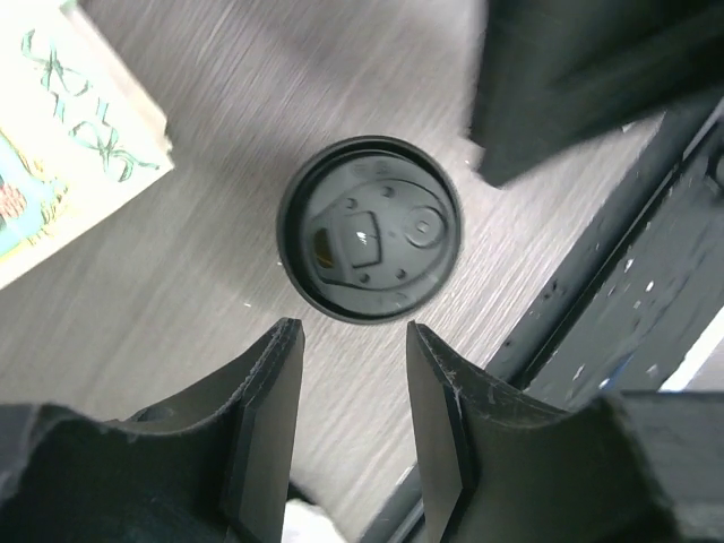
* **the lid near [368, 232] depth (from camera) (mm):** 195
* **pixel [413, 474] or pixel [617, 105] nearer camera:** pixel [617, 105]
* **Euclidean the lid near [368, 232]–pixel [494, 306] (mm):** 171
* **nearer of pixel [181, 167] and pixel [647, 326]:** pixel [181, 167]
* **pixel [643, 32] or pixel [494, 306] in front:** pixel [643, 32]
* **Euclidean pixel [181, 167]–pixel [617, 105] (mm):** 236
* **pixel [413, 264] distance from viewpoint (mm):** 202
